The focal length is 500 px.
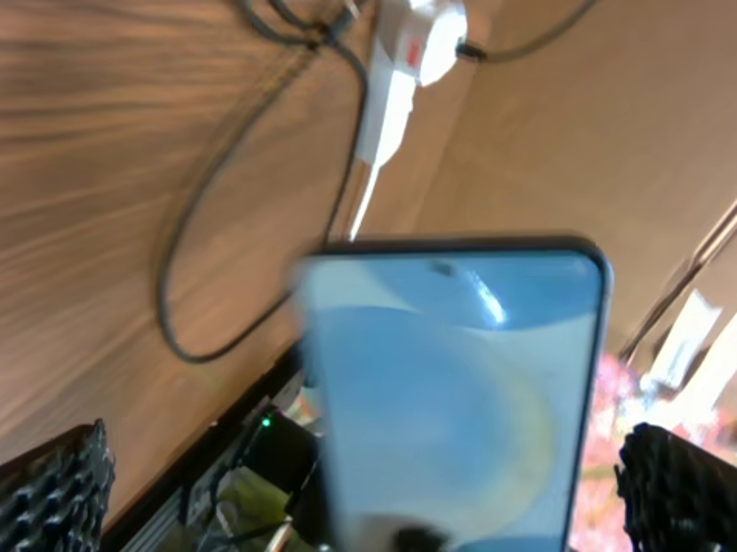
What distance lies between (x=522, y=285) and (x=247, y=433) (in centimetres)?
41.9

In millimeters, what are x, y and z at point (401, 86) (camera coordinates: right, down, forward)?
(27, -158, 417)

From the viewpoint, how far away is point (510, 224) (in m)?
0.887

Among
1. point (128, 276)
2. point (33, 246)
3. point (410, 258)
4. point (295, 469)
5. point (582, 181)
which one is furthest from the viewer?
point (582, 181)

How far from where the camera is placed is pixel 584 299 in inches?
4.54

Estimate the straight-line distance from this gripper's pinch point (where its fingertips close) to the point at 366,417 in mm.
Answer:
48

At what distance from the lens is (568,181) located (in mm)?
817

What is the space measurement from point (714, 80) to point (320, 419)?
0.783 metres

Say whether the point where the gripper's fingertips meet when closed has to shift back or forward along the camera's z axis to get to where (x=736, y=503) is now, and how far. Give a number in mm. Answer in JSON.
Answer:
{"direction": "back", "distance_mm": 25}

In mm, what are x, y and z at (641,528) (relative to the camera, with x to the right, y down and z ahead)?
(48, 45, 89)

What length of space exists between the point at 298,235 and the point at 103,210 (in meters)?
0.230

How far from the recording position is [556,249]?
112 millimetres

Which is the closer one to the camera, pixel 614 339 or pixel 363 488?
pixel 363 488

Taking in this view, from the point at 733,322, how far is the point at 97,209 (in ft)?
3.051

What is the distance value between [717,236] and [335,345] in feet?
2.739

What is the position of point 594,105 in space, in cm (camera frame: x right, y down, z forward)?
(33.8, -25.6, 75.4)

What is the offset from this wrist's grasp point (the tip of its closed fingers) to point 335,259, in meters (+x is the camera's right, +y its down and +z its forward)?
(-0.004, -0.038, 0.025)

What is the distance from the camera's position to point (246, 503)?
492 millimetres

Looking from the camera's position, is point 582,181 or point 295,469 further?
point 582,181

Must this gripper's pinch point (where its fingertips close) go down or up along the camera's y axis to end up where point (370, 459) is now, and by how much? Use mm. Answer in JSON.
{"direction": "down", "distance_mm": 21}

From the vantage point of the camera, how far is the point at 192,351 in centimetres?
36.0

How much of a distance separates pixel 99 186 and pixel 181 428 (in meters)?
0.262

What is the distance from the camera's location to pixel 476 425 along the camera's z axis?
136 mm

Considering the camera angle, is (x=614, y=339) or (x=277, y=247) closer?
(x=277, y=247)

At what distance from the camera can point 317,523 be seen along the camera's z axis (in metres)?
0.429

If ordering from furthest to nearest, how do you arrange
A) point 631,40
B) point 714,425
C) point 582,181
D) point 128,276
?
point 714,425 > point 582,181 > point 631,40 > point 128,276

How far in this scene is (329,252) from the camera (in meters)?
0.121
